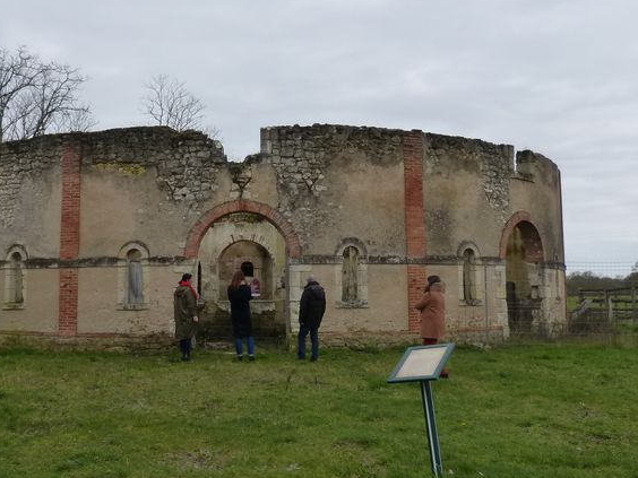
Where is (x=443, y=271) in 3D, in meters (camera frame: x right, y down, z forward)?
(2.61, 0.68, 17.55)

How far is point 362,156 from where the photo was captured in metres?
17.1

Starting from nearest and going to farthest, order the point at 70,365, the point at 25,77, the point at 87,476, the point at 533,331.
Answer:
the point at 87,476 → the point at 70,365 → the point at 533,331 → the point at 25,77

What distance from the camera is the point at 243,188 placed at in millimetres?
16698

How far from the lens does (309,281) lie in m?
14.8

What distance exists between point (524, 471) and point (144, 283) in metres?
10.5

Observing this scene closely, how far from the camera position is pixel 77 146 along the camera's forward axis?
1685cm

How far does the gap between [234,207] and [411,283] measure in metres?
3.95

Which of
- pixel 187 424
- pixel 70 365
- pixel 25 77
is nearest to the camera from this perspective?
pixel 187 424

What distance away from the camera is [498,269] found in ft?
60.7

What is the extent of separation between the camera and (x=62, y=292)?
16586 mm

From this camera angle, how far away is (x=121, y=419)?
380 inches

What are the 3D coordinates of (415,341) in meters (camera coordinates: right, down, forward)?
(1.93, 2.06, 16.88)

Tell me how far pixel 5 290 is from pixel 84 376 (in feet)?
16.9

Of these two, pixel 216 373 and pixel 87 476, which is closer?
pixel 87 476

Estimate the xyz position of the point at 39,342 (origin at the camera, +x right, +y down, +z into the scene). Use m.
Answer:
(-5.76, 2.15, 16.71)

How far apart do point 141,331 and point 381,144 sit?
6277 mm

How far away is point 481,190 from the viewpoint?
1848 cm

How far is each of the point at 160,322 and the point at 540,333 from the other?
343 inches

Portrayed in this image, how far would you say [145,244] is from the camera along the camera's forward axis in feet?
54.4

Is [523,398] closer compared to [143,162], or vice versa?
[523,398]

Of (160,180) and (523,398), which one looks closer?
(523,398)

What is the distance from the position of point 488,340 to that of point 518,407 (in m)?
7.34
